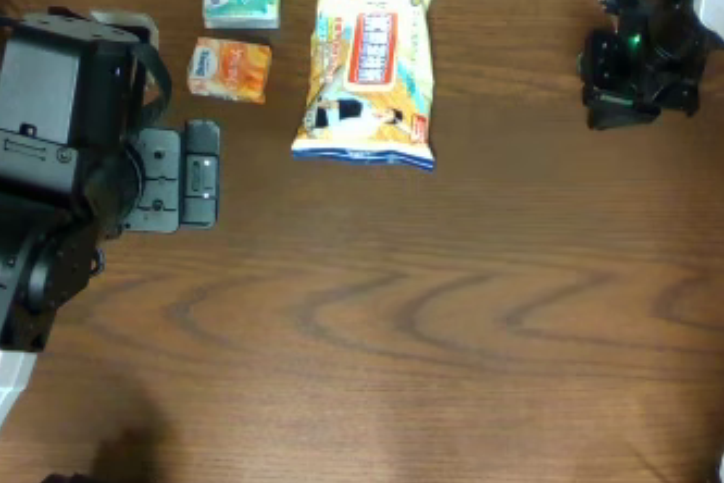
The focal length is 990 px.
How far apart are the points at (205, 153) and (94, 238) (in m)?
0.154
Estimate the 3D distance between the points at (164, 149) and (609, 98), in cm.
42.3
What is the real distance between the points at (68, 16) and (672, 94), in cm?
54.7
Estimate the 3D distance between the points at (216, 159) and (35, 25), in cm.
17.4
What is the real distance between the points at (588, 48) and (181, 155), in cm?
42.6
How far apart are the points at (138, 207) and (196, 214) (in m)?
0.039
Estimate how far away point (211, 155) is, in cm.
61.7
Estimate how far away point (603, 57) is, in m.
0.864
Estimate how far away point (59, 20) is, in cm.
49.4
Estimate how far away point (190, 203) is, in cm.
61.8
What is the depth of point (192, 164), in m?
0.612
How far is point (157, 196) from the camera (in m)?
0.596
